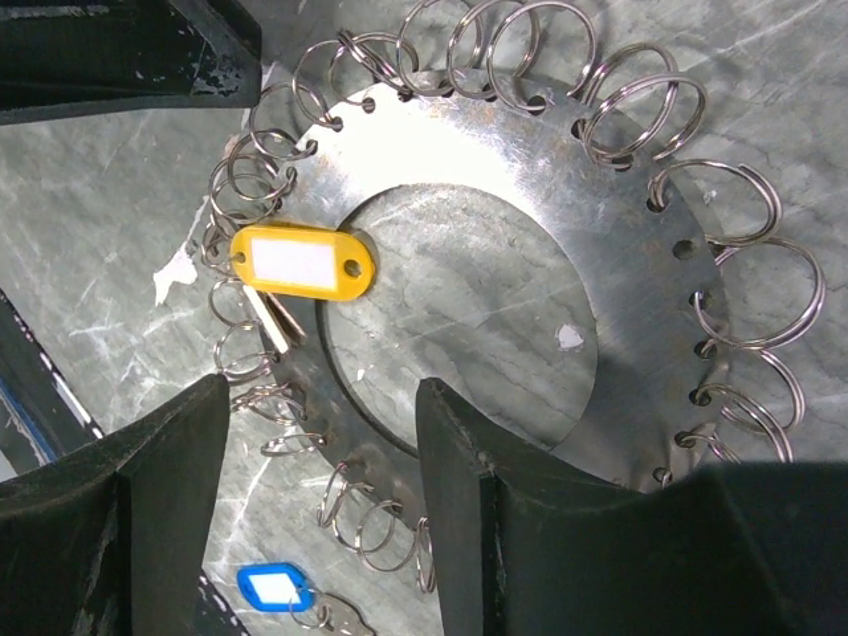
Operator: Where, right or left, would the bases be in a top-bottom flipped copy of the picture?
Robot: right
Operator: If a line-scan sensor read this frame column by column starting from the left edge, which would it capture first, the yellow-tagged key located at (302, 261) or the bases?
Robot: the yellow-tagged key
